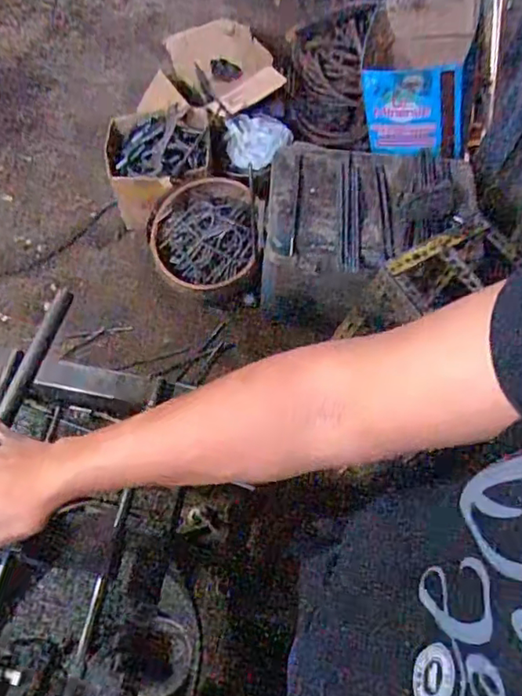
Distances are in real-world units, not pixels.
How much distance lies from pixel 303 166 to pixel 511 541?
3.961ft

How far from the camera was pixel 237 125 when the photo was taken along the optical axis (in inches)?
65.38

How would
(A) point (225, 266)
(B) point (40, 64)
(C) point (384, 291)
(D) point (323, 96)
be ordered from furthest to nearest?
1. (B) point (40, 64)
2. (D) point (323, 96)
3. (A) point (225, 266)
4. (C) point (384, 291)

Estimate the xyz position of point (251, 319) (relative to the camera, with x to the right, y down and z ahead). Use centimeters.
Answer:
(-2.6, -7.7, 155.7)

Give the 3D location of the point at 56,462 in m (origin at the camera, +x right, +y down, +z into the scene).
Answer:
(-0.160, 0.089, 0.432)

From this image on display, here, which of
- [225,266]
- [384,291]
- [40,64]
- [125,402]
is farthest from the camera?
[40,64]

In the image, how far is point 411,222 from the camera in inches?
51.74

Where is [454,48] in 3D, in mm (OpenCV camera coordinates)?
(563, -870, 1736)

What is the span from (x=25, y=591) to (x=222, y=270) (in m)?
1.013

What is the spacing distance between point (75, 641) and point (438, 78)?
1.565m

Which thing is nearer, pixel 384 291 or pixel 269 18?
pixel 384 291

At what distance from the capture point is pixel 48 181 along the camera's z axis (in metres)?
1.795

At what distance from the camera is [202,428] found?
383 mm

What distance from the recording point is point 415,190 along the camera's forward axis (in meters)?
1.365

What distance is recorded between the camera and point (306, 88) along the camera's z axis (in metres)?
1.779

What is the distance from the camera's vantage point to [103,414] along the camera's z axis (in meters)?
0.774

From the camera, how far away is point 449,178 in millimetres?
1367

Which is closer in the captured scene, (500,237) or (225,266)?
(500,237)

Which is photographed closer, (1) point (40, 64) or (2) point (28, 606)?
(2) point (28, 606)

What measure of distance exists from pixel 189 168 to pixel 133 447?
1.266 metres

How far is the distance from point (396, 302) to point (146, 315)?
0.723 metres

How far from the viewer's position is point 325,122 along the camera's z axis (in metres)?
1.743

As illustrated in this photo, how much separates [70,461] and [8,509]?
2.95 inches
